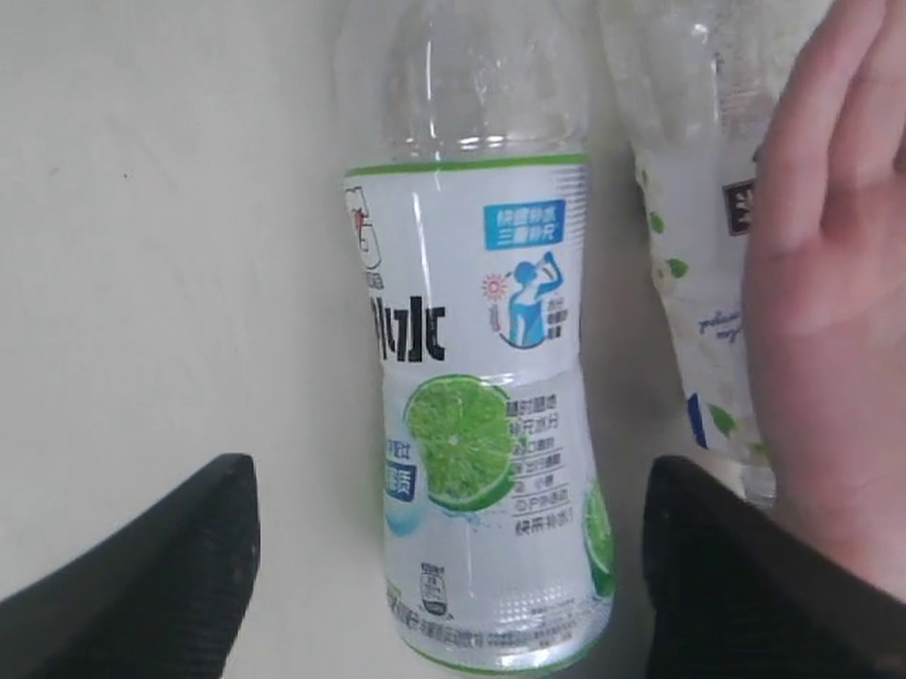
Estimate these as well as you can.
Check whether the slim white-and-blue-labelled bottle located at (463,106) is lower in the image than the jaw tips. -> no
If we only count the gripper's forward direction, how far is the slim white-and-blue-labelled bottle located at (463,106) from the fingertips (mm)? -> 77 mm
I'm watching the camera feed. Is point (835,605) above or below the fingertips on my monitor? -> below
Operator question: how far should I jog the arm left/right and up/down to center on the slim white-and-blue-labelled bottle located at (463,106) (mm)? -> 2 mm right, then 61 mm up
